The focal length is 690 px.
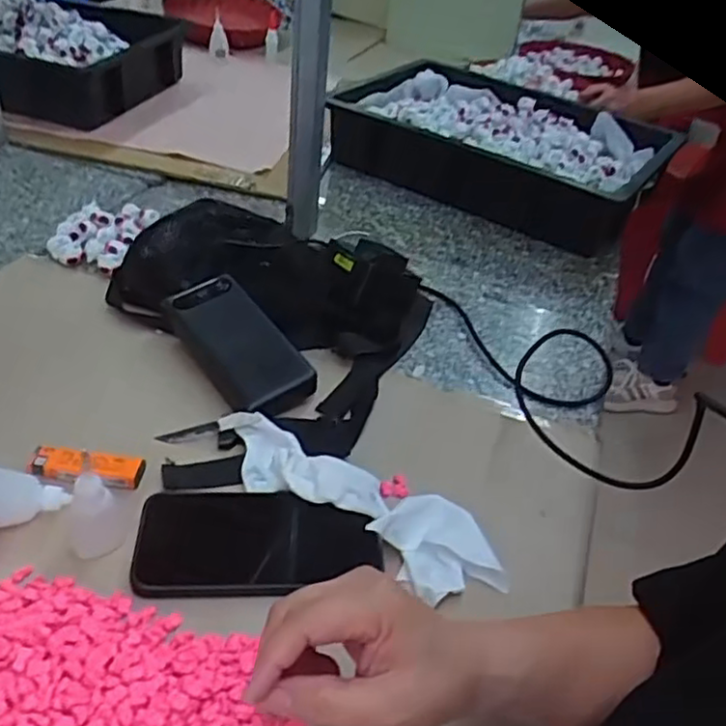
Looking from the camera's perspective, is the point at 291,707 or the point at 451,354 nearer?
the point at 291,707

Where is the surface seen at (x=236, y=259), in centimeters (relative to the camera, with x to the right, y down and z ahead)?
(-11.9, -9.7, 64.4)

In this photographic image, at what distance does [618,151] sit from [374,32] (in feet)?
2.711

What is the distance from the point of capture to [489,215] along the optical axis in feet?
2.959

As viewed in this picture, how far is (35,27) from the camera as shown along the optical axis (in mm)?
1051

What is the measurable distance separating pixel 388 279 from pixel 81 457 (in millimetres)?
315

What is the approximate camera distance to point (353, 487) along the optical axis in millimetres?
496

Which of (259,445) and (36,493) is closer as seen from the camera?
(36,493)

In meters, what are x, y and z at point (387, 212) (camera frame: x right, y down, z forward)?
(0.033, -0.199, 0.910)

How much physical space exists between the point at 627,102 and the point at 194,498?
115.6cm

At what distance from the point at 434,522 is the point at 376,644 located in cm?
18.3

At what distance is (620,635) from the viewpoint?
403mm

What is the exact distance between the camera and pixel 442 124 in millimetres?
1028

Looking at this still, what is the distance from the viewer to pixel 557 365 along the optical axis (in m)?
0.679

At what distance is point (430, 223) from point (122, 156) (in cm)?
42.8

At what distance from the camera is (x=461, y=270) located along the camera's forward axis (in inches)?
31.83

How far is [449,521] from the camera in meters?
0.486

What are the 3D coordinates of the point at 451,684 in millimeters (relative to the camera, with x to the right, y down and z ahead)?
(40, 145, 310)

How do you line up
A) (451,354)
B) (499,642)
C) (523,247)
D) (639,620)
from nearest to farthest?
(499,642) < (639,620) < (451,354) < (523,247)

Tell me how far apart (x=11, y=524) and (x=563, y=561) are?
41.7 centimetres

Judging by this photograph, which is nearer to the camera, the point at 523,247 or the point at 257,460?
the point at 257,460

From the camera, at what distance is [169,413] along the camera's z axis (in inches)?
25.02

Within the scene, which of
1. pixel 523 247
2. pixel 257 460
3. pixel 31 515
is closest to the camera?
pixel 31 515
